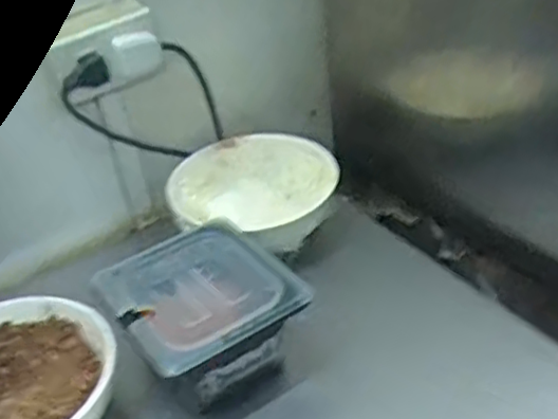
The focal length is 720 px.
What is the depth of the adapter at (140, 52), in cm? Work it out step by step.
Edges: (111, 58), (163, 58)
Actual size ≈ 5.5 cm
Size in pixels = 163 - 111 = 52 px
Depth = focal length × actual size / size in pixels = 720 × 5.5 / 52 = 76.2 cm
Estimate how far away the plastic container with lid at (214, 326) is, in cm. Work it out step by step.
Edges: (168, 238), (264, 369)
Actual size ≈ 16.0 cm
Size in pixels = √((264 - 168)² + (369 - 238)²) = 162 px
Depth = focal length × actual size / size in pixels = 720 × 16.0 / 162 = 71.1 cm
